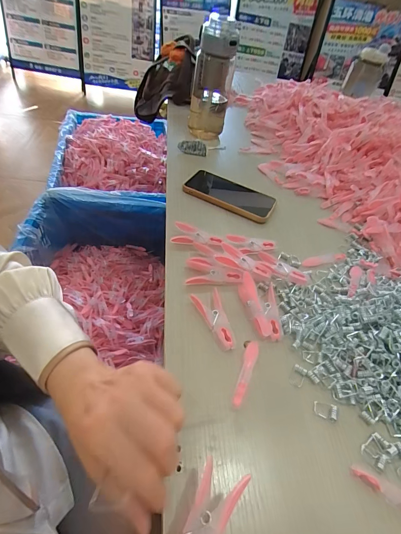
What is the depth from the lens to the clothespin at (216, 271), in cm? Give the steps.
Edge pixels: (186, 279), (241, 279)
True span parallel to the image plane ≈ 7.2 cm
Span in pixels = 241 - 186 = 55 px
Focal length ≈ 300 px
Depth = focal length × true span / span in pixels = 300 × 7.2 / 55 = 39.3 cm
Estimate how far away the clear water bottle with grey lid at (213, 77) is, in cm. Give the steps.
Edge pixels: (223, 16), (202, 140)
True span parallel to the image plane ≈ 26.1 cm
Span in pixels = √((223 - 202)² + (140 - 16)²) = 126 px
Depth = focal length × true span / span in pixels = 300 × 26.1 / 126 = 62.1 cm
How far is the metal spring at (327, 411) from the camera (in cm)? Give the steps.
Edge pixels: (313, 409), (338, 414)
True span parallel to the image plane ≈ 2.5 cm
Span in pixels = √((338 - 313)² + (414 - 409)²) = 25 px
Depth = focal length × true span / span in pixels = 300 × 2.5 / 25 = 30.0 cm
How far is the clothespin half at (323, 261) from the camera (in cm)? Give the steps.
Edge pixels: (301, 264), (345, 255)
True span parallel to the image plane ≈ 6.7 cm
Span in pixels = √((345 - 301)² + (264 - 255)²) = 45 px
Depth = focal length × true span / span in pixels = 300 × 6.7 / 45 = 44.7 cm
